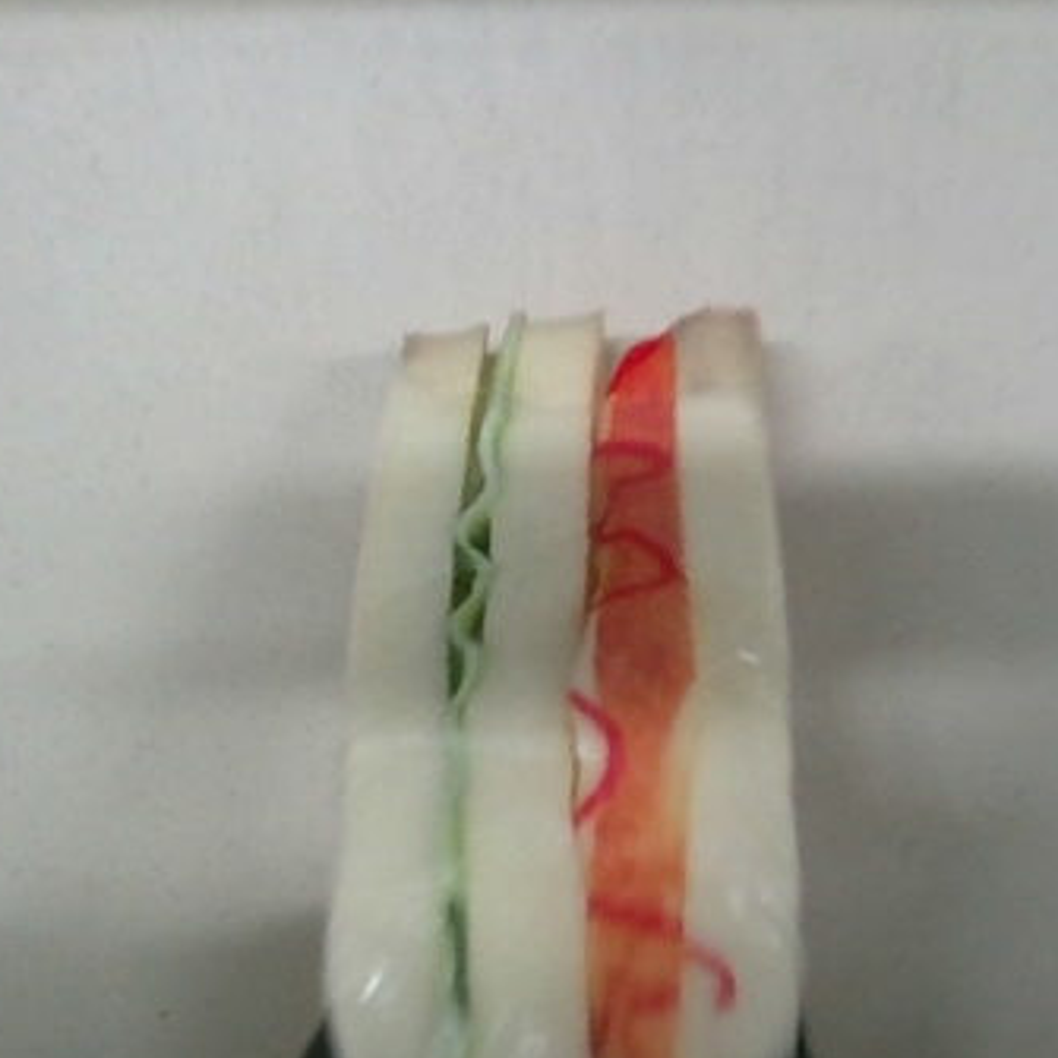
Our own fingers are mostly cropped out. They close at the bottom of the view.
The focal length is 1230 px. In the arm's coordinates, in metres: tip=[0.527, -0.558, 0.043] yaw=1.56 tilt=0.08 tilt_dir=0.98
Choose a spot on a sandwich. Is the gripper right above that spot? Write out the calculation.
Sandwich: at (566, 873)
Spot straight below the gripper: (577, 1027)
Error right in the image: about 0.000 m
Error up in the image: about 0.038 m
Image right, in the arm's axes = (cos(yaw), sin(yaw)) = (cos(1.56), sin(1.56)) = (0.011, 1.000)
Image up, in the arm's axes = (-sin(yaw), cos(yaw)) = (-1.000, 0.011)
Move = error right * image right + error up * image up = 0.000 * (0.011, 1.000) + 0.038 * (-1.000, 0.011) = (-0.038, 0.000) m
Goal = tip + move = (0.527, -0.558) + (-0.038, 0.000) = (0.489, -0.558) m
Distance to move = sqrt((-0.038)^2 + 0.000^2) = 0.038 m
Lined up (within 0.02 m)? 0.038 >= 0.02, so no
